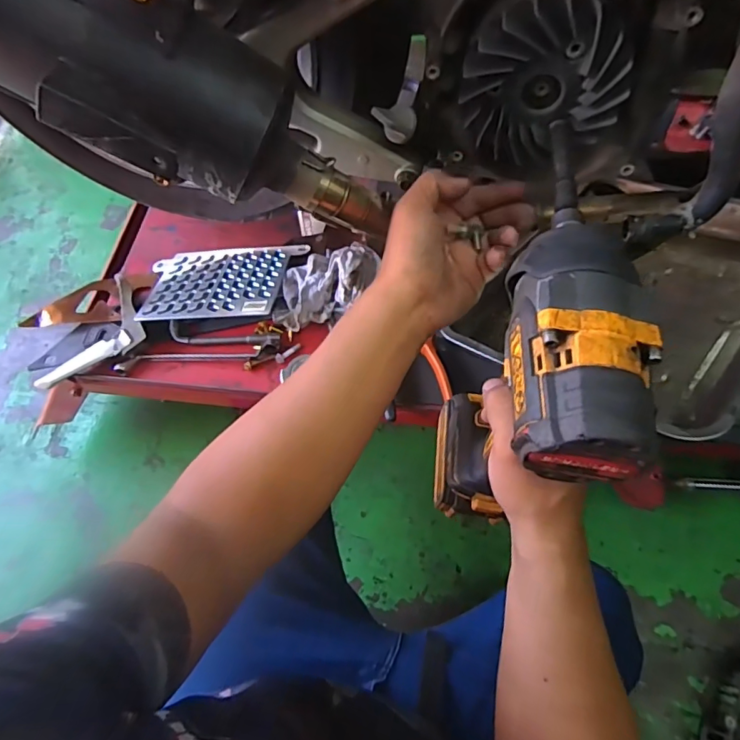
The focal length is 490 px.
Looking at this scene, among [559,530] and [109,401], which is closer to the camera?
[559,530]

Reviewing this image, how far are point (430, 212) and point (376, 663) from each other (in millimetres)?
469

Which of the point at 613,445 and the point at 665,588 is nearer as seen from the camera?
the point at 613,445

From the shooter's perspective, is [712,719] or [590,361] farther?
[712,719]

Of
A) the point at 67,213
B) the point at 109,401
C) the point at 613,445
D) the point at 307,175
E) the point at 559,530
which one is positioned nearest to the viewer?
the point at 613,445

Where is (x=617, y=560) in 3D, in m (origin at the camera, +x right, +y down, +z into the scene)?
(0.451, 0.348, 0.900)

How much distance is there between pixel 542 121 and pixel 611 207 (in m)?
0.123

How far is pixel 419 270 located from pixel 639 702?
86.9 cm

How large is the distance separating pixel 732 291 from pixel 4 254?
1.550 metres

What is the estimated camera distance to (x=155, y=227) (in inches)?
29.28

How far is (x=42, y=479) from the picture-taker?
1.037 meters

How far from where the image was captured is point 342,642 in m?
0.549

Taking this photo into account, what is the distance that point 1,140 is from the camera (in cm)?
160.1

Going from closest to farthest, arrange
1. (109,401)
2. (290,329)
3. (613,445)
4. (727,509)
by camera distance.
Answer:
(613,445)
(290,329)
(727,509)
(109,401)

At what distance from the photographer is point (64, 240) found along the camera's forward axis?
1.319 metres

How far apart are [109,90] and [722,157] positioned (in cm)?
43.4

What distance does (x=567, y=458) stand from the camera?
262 mm

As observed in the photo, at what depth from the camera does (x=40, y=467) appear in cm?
103.4

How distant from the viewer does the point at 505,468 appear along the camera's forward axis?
330 mm

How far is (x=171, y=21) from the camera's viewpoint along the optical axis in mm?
292

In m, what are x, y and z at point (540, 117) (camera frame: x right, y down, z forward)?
(0.134, -0.199, 0.390)

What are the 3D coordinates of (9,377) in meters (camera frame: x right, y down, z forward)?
(-0.836, 0.018, 1.147)

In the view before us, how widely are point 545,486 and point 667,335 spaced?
1.082 ft
